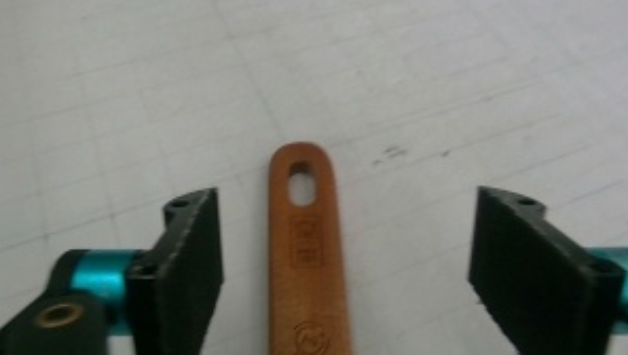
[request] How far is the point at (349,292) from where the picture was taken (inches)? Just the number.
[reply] 6
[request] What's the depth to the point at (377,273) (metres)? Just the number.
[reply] 0.15
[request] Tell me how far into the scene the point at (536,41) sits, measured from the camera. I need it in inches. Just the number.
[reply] 9
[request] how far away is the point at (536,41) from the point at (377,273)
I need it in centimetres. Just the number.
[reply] 16
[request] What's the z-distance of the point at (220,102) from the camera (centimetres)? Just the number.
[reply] 20
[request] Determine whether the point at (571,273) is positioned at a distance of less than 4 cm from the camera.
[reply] Nope
